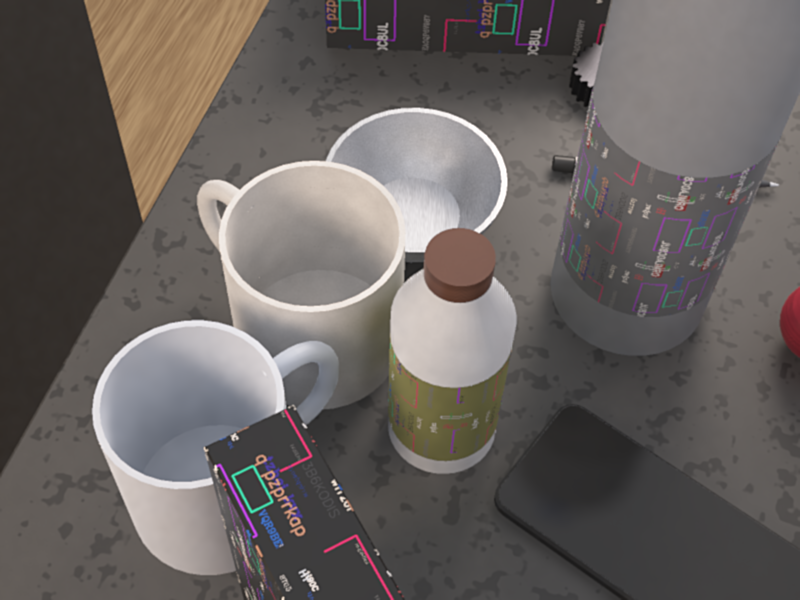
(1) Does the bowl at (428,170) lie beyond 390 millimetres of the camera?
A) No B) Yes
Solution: B) Yes
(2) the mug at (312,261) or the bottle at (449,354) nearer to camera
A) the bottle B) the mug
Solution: A) the bottle
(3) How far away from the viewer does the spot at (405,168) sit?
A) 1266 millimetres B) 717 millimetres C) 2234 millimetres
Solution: B) 717 millimetres
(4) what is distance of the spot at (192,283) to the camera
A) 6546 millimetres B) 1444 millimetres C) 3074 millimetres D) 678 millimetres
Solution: D) 678 millimetres
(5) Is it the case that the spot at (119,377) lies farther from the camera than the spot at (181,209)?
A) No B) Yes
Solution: A) No
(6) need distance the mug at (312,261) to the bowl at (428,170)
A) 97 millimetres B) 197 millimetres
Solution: A) 97 millimetres
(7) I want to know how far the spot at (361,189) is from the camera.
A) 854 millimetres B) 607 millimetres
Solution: B) 607 millimetres
